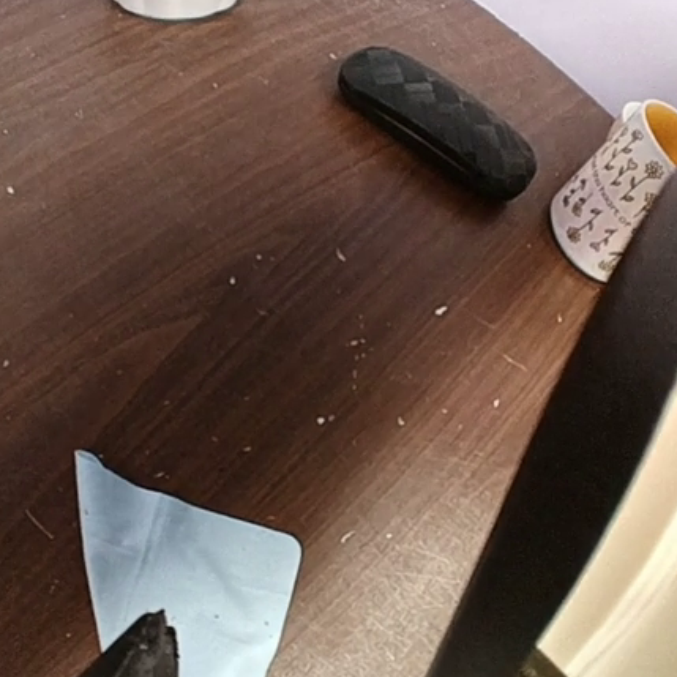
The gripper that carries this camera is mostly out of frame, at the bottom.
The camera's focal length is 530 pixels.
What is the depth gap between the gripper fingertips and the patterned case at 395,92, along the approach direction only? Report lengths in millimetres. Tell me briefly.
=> About 320 mm along the axis.
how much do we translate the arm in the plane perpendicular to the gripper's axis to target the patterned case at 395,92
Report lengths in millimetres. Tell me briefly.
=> Approximately 50 mm right and 125 mm up.
